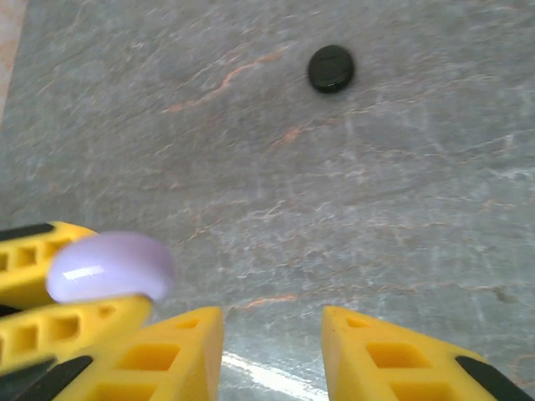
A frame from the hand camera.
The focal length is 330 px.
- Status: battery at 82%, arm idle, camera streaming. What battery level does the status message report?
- 82%
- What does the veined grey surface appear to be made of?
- Stone or a marble-look material
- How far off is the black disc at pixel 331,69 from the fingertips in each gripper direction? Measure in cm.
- Right 6.0 centimetres, up 4.5 centimetres and forward 27.8 centimetres
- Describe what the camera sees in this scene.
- A grey, veined surface fills most of the view, with a small round black object resting near the top. At the left, a pair of yellow fingers is around a smooth lilac object. Two more yellow fingers with black parts reach in from the bottom edge.
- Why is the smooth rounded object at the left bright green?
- It isn't green; the smooth rounded object at the left is light purple.
